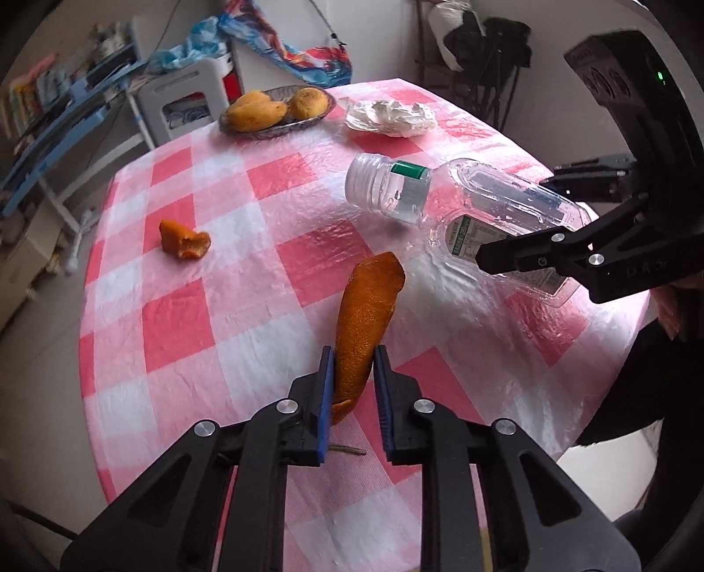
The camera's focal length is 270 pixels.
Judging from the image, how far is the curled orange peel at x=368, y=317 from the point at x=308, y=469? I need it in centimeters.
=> about 8.0 cm
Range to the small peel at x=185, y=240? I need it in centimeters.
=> about 16.7 cm
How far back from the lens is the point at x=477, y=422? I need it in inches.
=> about 4.6 in
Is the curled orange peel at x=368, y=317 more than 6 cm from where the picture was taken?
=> yes
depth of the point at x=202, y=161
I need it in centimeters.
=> about 24.5 cm
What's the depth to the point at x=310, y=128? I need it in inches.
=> about 10.6 in
